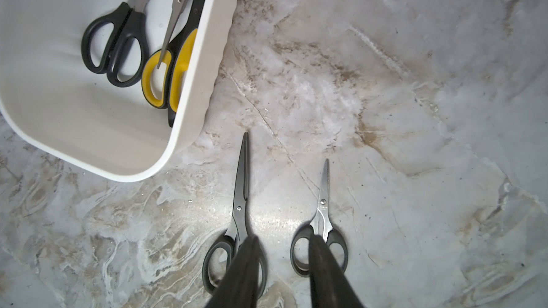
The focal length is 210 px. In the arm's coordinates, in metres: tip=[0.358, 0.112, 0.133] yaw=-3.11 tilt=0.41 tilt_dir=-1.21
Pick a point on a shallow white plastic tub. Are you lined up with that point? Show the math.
Shallow white plastic tub: pixel (126, 125)
Where the gripper would land: (302, 171)
Offset right in the image ≈ -0.197 m
Offset up in the image ≈ 0.042 m
Image right, in the arm's axes = (cos(yaw), sin(yaw)) = (cos(-3.11), sin(-3.11)) = (-1.000, -0.032)
Image up, in the arm's axes = (-sin(yaw), cos(yaw)) = (0.032, -1.000)
Move = offset right × image right + offset up × image up = -0.197 × (-1.000, -0.032) + 0.042 × (0.032, -1.000) = (0.198, -0.036) m
Goal = tip + move = (0.358, 0.112) + (0.198, -0.036) = (0.556, 0.076) m
Length of the move = √(0.198² + (-0.036)²) = 0.201 m
Lined up (within 0.02 m)? 0.201 ≥ 0.02, so no
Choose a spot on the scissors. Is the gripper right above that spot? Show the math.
Scissors: pixel (320, 227)
Where the gripper would land: (302, 171)
Offset right in the image ≈ 0.019 m
Offset up in the image ≈ -0.055 m
Image right, in the arm's axes = (cos(yaw), sin(yaw)) = (cos(-3.11), sin(-3.11)) = (-1.000, -0.032)
Image up, in the arm's axes = (-sin(yaw), cos(yaw)) = (0.032, -1.000)
Move = offset right × image right + offset up × image up = 0.019 × (-1.000, -0.032) + (-0.055) × (0.032, -1.000) = (-0.021, 0.054) m
Goal = tip + move = (0.358, 0.112) + (-0.021, 0.054) = (0.337, 0.166) m
Length of the move = √((-0.021)² + 0.054²) = 0.058 m
Lined up (within 0.02 m)? 0.058 ≥ 0.02, so no
